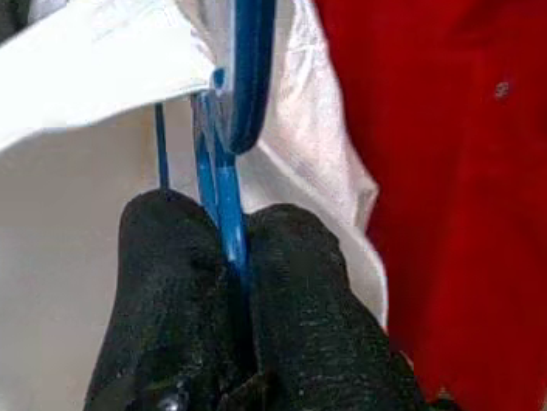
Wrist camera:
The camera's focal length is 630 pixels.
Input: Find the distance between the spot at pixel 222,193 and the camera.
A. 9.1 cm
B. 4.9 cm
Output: A
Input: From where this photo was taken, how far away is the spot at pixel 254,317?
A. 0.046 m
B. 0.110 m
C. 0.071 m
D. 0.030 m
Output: C
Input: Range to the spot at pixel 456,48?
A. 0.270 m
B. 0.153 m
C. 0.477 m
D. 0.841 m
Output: C
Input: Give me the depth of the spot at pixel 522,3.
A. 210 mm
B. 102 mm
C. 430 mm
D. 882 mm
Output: C
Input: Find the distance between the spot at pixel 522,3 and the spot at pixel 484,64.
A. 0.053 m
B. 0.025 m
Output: A
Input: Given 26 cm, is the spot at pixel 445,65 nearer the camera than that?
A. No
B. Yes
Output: A
